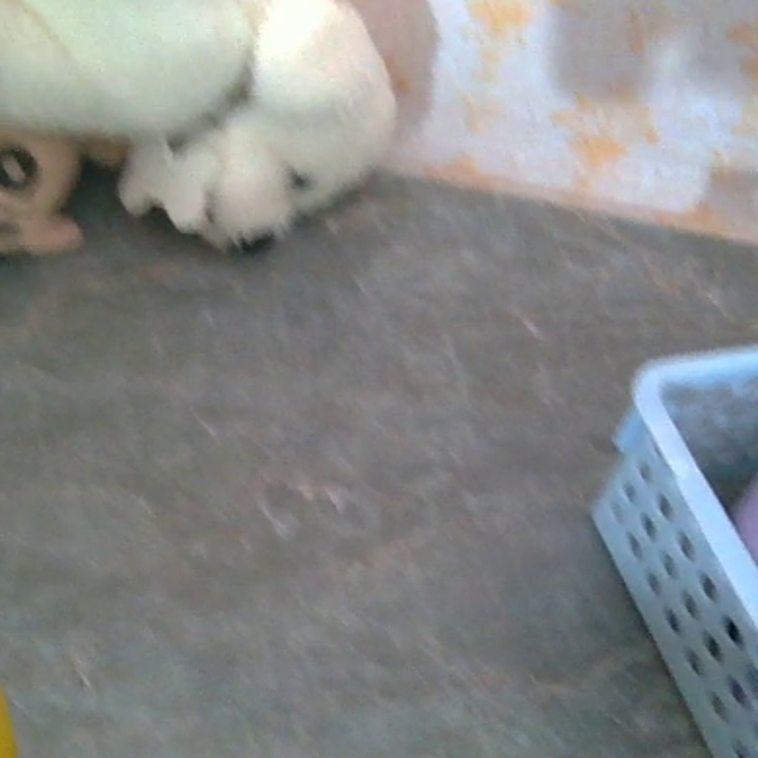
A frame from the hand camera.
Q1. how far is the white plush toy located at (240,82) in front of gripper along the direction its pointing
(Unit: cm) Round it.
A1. 27

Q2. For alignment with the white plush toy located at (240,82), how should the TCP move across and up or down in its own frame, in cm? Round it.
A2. left: 6, up: 6

